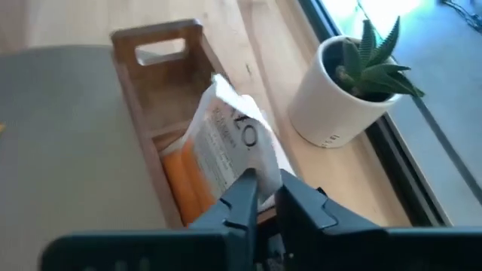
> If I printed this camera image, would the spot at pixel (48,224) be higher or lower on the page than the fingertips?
lower
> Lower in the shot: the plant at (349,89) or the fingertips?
the fingertips
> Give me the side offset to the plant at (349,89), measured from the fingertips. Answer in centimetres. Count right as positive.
+7.1
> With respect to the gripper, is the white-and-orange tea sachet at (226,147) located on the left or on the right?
left
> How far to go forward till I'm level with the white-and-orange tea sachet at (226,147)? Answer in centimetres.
0.6
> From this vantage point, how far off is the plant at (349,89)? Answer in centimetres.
18.8
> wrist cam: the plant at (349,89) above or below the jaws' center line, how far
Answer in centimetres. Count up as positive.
+2.3
